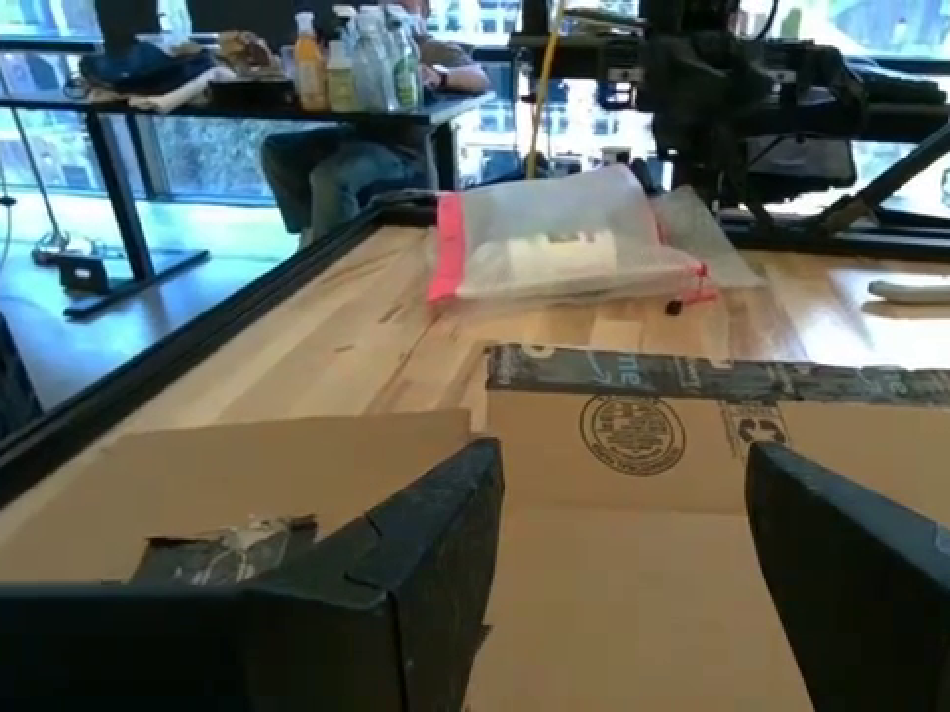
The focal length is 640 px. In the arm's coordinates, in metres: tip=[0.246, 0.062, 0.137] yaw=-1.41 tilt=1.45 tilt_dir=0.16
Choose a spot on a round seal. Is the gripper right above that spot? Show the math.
Round seal: at (632, 430)
Going straight down, the gripper lands: below the picture
Gap right in the picture ≈ 0.030 m
Gap up in the picture ≈ 0.179 m
Picture right, in the arm's axes = (cos(yaw), sin(yaw)) = (cos(-1.41), sin(-1.41)) = (0.160, -0.987)
Picture up, in the arm's axes = (-sin(yaw), cos(yaw)) = (0.987, 0.160)
Move = gap right · picture right + gap up · picture up = 0.030 · (0.160, -0.987) + 0.179 · (0.987, 0.160) = (0.181, -0.001) m
New position = tip + move = (0.246, 0.062) + (0.181, -0.001) = (0.427, 0.061) m
Length of the move = √(0.181² + (-0.001)²) = 0.181 m
Lined up (within 0.02 m)? 0.181 ≥ 0.02, so no
